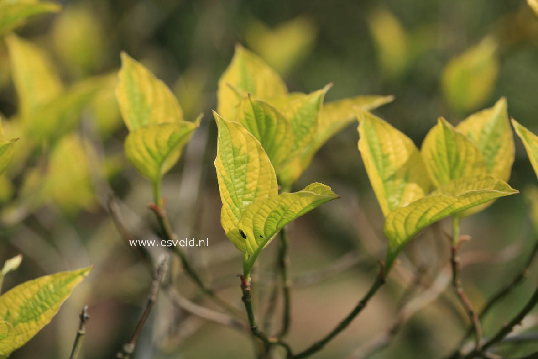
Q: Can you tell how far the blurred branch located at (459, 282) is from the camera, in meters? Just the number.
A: 0.292
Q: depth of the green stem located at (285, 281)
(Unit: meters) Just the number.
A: 0.298
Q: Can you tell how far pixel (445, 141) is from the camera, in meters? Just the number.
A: 0.278
